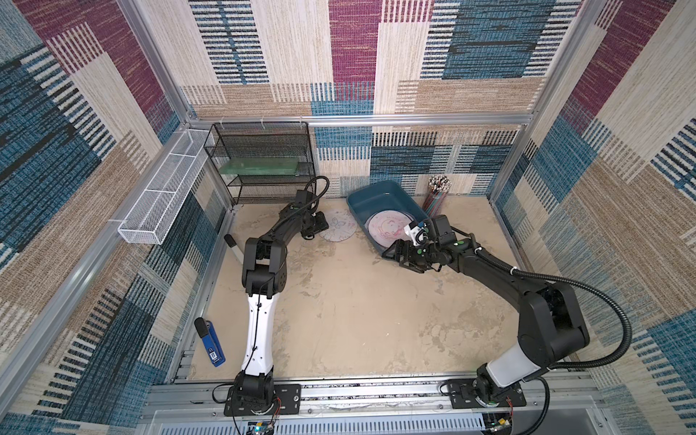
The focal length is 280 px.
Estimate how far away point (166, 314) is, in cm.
84.4
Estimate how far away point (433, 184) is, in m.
1.027
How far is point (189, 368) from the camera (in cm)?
80.5
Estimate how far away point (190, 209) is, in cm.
97.9
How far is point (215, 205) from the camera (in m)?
1.168
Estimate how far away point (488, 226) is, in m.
1.159
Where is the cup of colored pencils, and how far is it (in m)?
(439, 185), 1.029 m
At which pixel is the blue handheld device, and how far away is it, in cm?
(205, 328), 83.7 cm
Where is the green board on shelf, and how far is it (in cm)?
(236, 166), 99.7 cm
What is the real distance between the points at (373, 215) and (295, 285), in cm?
41.4
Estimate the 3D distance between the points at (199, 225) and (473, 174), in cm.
113.2
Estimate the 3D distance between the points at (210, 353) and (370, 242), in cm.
63.5
